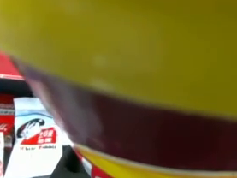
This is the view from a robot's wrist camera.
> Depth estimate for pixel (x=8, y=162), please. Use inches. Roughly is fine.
28
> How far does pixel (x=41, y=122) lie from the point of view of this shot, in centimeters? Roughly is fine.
75
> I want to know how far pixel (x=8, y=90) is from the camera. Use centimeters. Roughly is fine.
89
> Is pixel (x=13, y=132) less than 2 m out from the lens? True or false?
true
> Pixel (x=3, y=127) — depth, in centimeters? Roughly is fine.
74
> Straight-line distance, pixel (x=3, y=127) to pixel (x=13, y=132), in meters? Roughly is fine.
0.03
